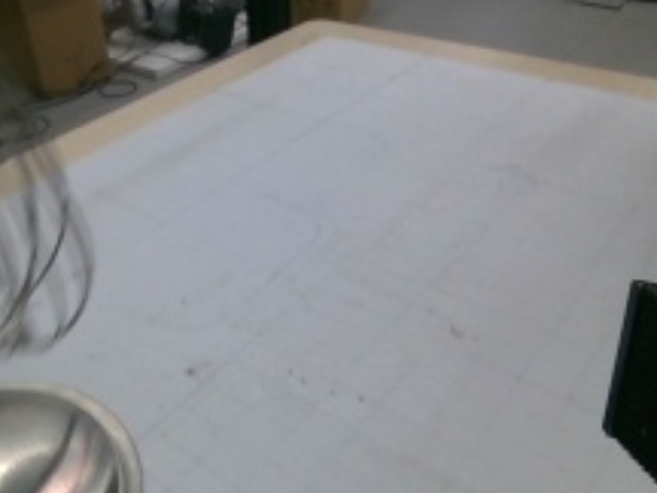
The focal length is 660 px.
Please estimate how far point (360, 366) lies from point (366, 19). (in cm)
267cm
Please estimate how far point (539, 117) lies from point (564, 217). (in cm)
16cm
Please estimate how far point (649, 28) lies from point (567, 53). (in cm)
44cm
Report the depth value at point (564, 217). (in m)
0.47m
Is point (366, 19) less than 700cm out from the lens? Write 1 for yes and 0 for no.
1
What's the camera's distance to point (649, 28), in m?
2.72m
